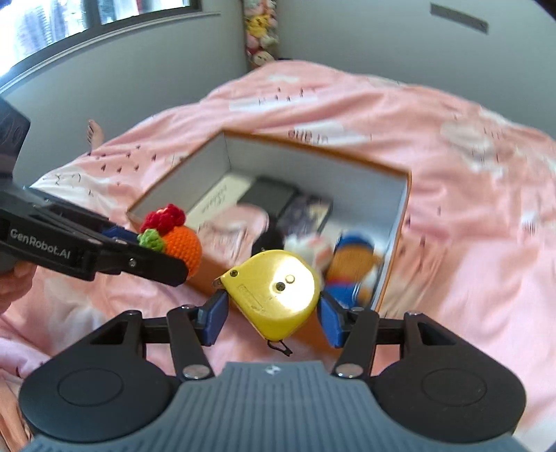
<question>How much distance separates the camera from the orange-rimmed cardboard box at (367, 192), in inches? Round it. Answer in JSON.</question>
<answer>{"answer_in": 13}</answer>
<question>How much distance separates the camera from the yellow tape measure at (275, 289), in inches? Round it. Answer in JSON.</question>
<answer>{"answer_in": 5}</answer>
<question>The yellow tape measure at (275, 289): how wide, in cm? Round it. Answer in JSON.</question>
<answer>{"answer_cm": 4}</answer>
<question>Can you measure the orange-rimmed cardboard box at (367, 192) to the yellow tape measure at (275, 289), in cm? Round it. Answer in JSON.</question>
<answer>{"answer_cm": 26}</answer>
